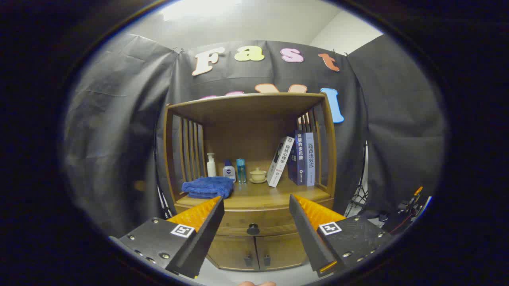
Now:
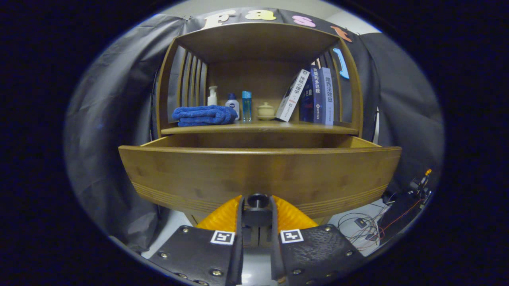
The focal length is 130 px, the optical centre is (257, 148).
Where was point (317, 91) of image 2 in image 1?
[300, 158]
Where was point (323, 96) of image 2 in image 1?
[305, 162]
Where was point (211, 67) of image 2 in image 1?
[206, 128]
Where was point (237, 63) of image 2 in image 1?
[230, 124]
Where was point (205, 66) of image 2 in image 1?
[201, 127]
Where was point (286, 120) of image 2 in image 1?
[275, 186]
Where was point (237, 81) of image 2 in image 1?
[231, 142]
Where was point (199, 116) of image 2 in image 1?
[204, 193]
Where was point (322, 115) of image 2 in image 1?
[305, 179]
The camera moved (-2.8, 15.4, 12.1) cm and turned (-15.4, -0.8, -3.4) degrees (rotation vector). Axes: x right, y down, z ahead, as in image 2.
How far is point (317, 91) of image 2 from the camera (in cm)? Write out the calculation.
In image 1: (300, 158)
Lens distortion: too large to triangulate
Estimated depth ~ 39.6 cm
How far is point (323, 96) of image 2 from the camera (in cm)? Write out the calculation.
In image 1: (305, 162)
Lens distortion: too large to triangulate
Estimated depth ~ 39.1 cm
